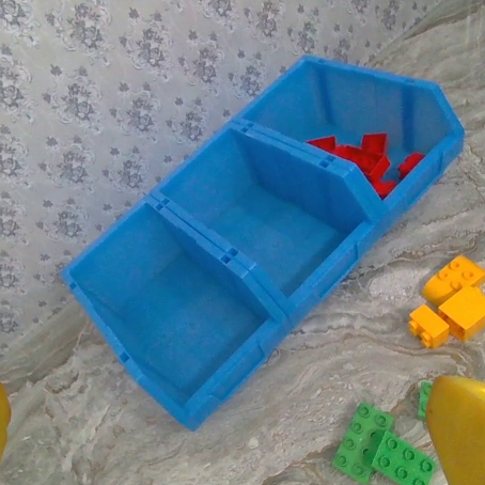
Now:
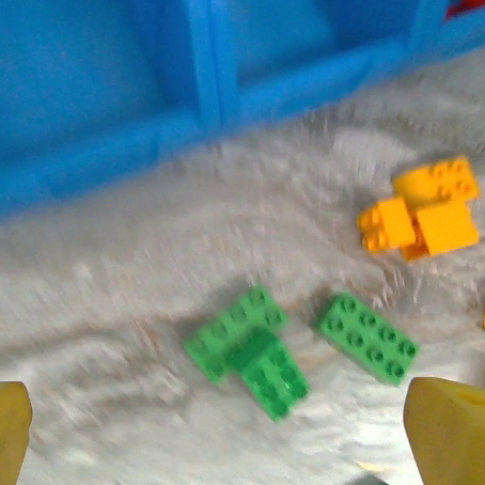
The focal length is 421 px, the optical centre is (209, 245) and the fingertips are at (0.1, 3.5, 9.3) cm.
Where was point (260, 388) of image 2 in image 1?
[394, 472]
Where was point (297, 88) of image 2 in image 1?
[320, 277]
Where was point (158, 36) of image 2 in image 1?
[237, 290]
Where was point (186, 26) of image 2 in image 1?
[243, 283]
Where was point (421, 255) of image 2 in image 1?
[465, 334]
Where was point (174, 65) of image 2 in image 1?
[251, 301]
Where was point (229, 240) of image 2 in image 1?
[333, 383]
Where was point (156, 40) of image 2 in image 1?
[237, 291]
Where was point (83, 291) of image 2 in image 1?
[258, 455]
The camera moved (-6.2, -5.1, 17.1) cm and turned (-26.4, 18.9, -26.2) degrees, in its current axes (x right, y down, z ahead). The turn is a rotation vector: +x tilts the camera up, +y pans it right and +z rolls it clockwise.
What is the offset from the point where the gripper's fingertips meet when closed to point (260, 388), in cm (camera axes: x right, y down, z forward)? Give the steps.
In image 1: (394, 472)
Lens distortion: small
With the camera's turn undone = (394, 472) rotated by (26.4, -18.9, 26.2) degrees = (177, 276)
Parallax in y = 276 - 388 = -112 px
Pixels from centre = 276 - 245 = 31 px
Depth = (focal length * move down - pixels from centre * move ahead) / parallax = (421 * (-5.1) - 31 * 17.1) / (-112) = (-2147.1 - 530.1) / (-112) = -2677.2 / (-112) = 23.9 cm
Right of the camera = (x - centre x) * depth / focal length = (260 - 209) * 23.9 / 421 = 2.9 cm
Down from the camera = (y - centre y) * depth / focal length = (388 - 245) * 23.9 / 421 = 8.1 cm
Offset = (right, down, depth) - fingertips = (2.9, 8.1, 23.9) - (0.1, 3.5, 9.3) = (2.8, 4.6, 14.6) cm
Would closing now pinch that exact spot? no
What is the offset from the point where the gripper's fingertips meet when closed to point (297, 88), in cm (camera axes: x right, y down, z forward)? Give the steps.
In image 1: (320, 277)
Lens distortion: small
With the camera's turn undone = (320, 277) rotated by (26.4, -18.9, 26.2) degrees = (203, 98)
Parallax in x = 203 - 297 = -94 px
Pixels from centre = 203 - 209 = -6 px
Depth = (focal length * move right - pixels from centre * move ahead) / parallax = (421 * (-6.2) - (-6) * 17.1) / (-94) = (-2610.2 - (-102.6)) / (-94) = -2507.6 / (-94) = 26.7 cm
Right of the camera = (x - centre x) * depth / focal length = (297 - 209) * 26.7 / 421 = 5.6 cm
Down from the camera = (y - centre y) * depth / focal length = (88 - 245) * 26.7 / 421 = -10.0 cm
Offset = (right, down, depth) - fingertips = (5.6, -10.0, 26.7) - (0.1, 3.5, 9.3) = (5.5, -13.5, 17.4) cm
Would closing now pinch that exact spot? no
